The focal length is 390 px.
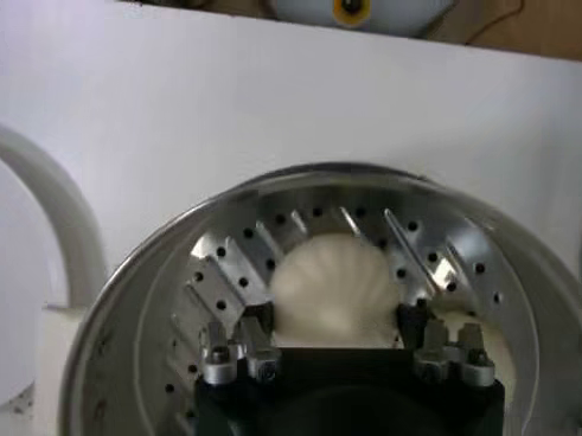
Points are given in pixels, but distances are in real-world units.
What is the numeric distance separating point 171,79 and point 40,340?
262mm

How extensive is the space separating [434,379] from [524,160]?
31.4 centimetres

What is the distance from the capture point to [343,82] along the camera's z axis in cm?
37.6

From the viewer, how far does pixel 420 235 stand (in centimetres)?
24.9

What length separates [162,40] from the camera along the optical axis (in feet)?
1.26

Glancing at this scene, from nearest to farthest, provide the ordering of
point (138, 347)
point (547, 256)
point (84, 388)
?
1. point (547, 256)
2. point (84, 388)
3. point (138, 347)

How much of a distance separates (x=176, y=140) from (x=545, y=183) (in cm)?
37.7

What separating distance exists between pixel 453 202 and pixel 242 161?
0.829 feet

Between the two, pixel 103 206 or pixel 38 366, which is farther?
pixel 103 206

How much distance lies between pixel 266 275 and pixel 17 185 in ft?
0.98

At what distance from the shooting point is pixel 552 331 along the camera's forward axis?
0.23 m

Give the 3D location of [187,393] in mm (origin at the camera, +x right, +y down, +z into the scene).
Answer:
(-73, 125, 279)

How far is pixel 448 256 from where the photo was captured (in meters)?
0.25

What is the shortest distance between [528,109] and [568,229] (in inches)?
5.15

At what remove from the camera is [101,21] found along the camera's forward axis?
0.39 metres

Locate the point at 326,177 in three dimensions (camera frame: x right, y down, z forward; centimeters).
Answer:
(1.7, -2.0, 18.5)

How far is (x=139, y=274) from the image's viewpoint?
0.23 metres

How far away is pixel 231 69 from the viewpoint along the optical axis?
0.38 metres

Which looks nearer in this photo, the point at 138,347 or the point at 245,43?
the point at 138,347

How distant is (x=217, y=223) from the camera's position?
25.8cm

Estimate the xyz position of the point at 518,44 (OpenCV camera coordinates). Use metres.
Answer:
(0.572, -0.436, 0.933)

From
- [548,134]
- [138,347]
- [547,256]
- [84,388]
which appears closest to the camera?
[547,256]

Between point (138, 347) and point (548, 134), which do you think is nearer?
point (138, 347)
